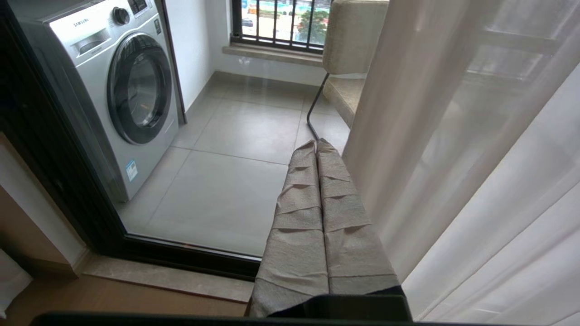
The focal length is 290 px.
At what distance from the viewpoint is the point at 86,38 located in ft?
3.021

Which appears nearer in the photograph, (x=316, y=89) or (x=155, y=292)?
(x=155, y=292)

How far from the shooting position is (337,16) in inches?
56.73

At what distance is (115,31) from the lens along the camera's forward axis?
1026 millimetres

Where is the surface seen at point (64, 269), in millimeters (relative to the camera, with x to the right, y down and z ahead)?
(-858, 375, 1073)

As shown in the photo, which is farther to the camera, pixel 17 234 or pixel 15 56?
pixel 17 234

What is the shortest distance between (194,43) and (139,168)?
85.6 cm

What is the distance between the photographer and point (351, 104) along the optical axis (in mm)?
1390

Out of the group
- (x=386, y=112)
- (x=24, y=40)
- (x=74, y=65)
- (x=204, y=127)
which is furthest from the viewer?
(x=204, y=127)

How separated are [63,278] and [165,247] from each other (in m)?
0.386

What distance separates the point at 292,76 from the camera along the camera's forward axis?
209.1 centimetres

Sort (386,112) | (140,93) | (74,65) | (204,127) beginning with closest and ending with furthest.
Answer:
(386,112) → (74,65) → (140,93) → (204,127)

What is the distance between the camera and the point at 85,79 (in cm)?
93.7

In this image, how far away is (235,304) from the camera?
107.8 centimetres

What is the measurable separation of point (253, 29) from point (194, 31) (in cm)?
46.3

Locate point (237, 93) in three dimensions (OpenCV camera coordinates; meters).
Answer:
(-0.394, -0.511, 2.007)

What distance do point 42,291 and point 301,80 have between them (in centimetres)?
179.1

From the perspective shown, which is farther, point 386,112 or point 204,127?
point 204,127

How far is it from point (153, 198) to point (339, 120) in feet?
3.923

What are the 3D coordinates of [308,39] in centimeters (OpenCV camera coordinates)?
(9.7, -89.8, 202.0)

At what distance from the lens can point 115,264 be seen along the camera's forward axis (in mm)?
1135

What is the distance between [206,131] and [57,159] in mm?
917

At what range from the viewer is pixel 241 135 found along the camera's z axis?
175.7 centimetres
